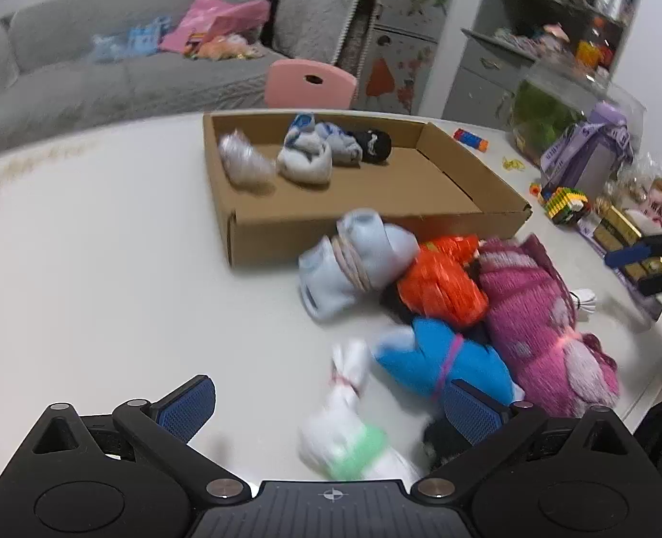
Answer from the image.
[request] What's the depth to the shallow cardboard box seen at (281, 235), in m? Reply in plain English.
[reply] Somewhere near 0.261 m.
[request] How far away from the viewer does pixel (159, 197) sit, in m? Reply in plain English.
[reply] Close to 0.325 m.
[request] how about pixel (103, 48), is it farther than 2 m from the camera
Write 1 for yes and 0 for no.
[reply] 0
[request] Is pixel (161, 318) farther from the camera than the pink chair seen at (310, 87)? Write 1 for yes and 0 for no.
[reply] 0
[request] does pixel (172, 89) sit closer to the lens than the purple box seen at (593, 151) does
Write 1 for yes and 0 for no.
[reply] 0
[request] In this photo, does pixel (585, 97) lie less than 1 m from the point the shot was taken from? Write 1 for yes and 0 for no.
[reply] 1
